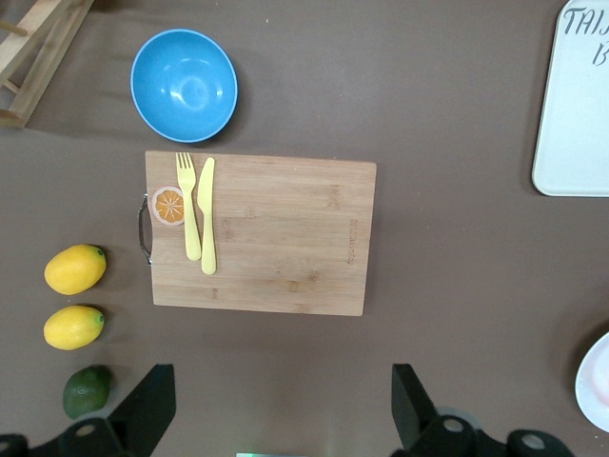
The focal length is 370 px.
Along the tool axis, the orange at pixel (167, 202) sits beyond the tool tip by 0.374 m.
The TCP must translate sideways to align with the orange at pixel (167, 202), by 0.192 m to the left.
For pointing at the orange at pixel (167, 202), the required shift in the wrist image is up.
